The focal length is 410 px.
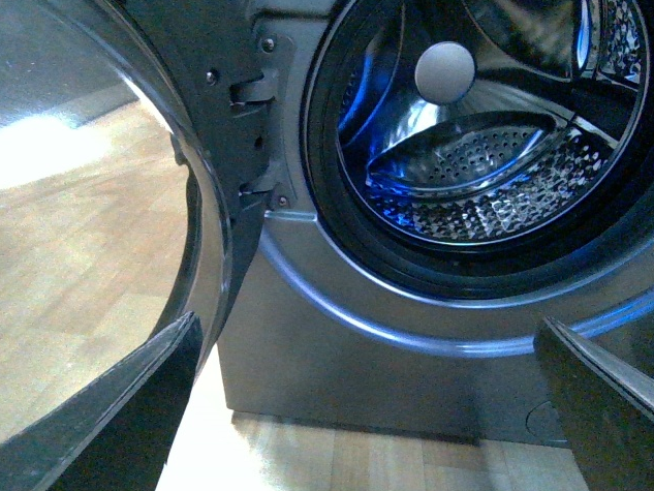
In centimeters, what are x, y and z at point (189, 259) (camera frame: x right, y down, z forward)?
(-10.7, 1.1, 32.1)

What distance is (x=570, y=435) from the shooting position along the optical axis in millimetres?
86

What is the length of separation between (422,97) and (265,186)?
52.2 cm

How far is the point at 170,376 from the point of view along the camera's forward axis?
83 mm

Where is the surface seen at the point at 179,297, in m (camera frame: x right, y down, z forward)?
(-0.123, 0.043, 0.341)

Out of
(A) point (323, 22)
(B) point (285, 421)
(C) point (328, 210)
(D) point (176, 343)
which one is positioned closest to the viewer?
(D) point (176, 343)

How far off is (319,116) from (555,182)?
0.394 meters

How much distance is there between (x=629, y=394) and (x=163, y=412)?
0.283 feet

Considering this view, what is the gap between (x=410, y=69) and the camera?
0.766 metres

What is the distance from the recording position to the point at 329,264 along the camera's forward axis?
483mm

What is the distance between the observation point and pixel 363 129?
0.762 m

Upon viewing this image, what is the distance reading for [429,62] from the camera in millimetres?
762

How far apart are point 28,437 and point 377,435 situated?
0.660m

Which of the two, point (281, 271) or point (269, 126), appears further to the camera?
point (281, 271)

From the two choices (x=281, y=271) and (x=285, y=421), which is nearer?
(x=281, y=271)

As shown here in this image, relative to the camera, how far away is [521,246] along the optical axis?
533mm

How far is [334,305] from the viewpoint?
20.24 inches

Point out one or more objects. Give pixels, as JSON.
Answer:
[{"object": "floor", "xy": [48, 144]}]
